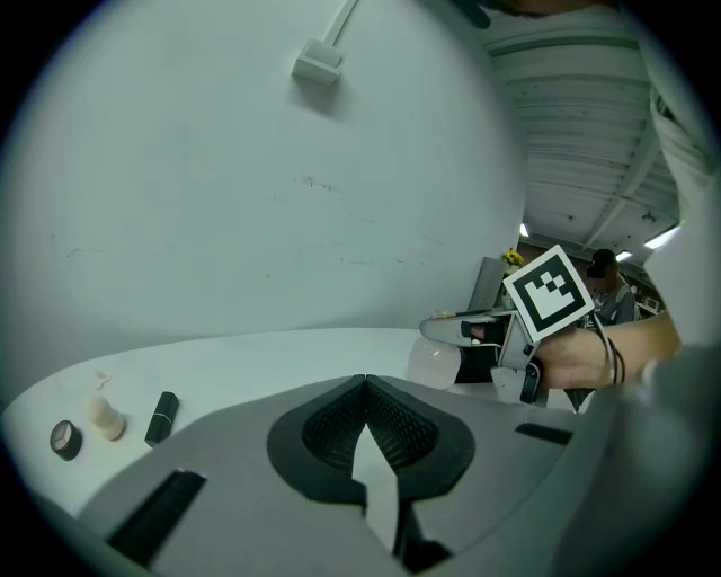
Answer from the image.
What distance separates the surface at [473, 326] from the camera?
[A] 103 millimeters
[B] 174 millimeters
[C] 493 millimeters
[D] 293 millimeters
B
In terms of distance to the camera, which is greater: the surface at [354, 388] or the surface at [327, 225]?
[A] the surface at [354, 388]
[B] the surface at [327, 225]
B
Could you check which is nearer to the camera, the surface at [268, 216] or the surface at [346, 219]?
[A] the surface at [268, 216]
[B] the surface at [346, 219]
A
